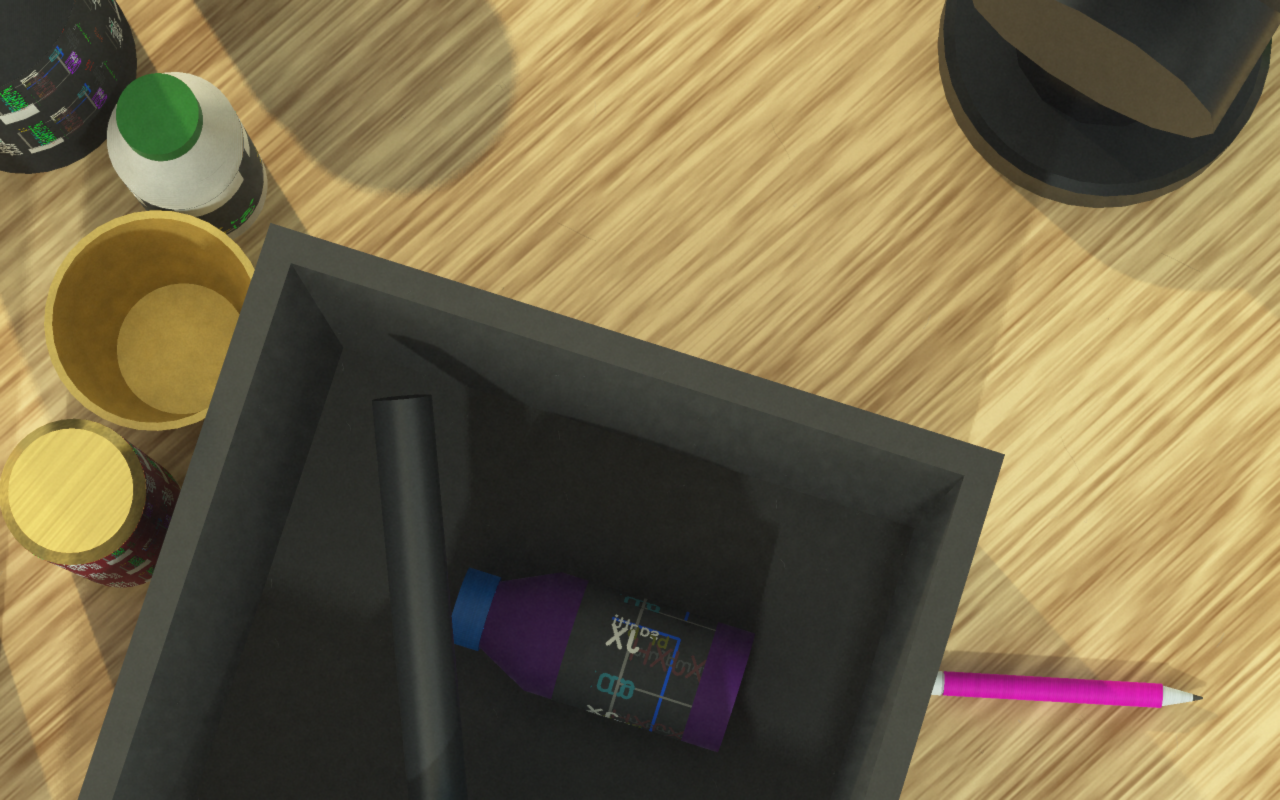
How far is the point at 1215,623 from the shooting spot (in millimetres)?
1412

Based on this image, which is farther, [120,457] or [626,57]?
[626,57]

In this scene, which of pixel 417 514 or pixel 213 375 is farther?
pixel 213 375

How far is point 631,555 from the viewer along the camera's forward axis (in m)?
1.41

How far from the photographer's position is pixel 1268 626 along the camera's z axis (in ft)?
4.63

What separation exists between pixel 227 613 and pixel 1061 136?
1.229ft

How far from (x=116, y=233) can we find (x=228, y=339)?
0.09 m

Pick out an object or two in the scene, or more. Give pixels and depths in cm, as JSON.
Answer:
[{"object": "bottle", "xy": [187, 151], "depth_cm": 129.8}, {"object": "can", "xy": [88, 502], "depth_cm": 128.3}]

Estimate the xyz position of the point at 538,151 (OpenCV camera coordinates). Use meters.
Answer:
(-0.041, -0.100, 1.434)

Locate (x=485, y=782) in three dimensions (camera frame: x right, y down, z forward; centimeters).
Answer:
(-6.1, 15.0, 140.1)

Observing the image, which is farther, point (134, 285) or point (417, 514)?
point (134, 285)

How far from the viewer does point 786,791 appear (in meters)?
1.40

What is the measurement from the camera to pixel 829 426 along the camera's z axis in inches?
47.23

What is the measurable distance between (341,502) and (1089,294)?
31.0 cm

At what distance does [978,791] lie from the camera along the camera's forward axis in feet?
4.61

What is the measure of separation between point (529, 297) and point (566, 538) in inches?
3.86

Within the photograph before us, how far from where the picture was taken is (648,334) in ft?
4.68

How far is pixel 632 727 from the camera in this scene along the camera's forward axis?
1404 mm
